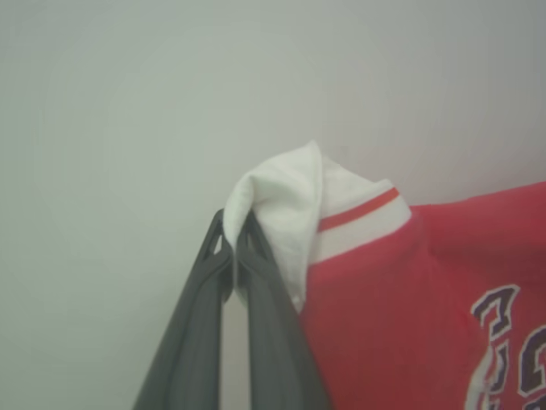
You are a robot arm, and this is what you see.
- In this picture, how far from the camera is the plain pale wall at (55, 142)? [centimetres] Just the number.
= 16.2
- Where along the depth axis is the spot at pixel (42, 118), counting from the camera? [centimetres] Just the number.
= 15.8
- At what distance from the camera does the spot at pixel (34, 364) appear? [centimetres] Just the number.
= 19.4
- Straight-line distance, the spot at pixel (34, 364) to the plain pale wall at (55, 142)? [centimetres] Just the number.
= 17.1
